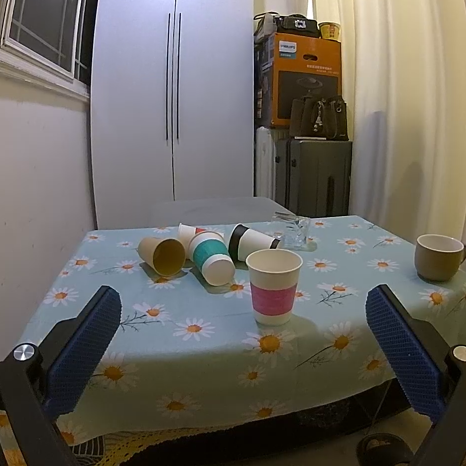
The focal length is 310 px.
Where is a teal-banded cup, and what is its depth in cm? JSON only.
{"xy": [209, 255], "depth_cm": 50.8}
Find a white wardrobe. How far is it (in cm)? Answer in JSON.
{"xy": [170, 129], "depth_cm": 175.5}
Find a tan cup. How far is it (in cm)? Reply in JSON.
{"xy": [441, 255], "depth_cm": 46.1}
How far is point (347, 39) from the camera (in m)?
1.475
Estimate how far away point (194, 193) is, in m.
1.881
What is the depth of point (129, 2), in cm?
149.6
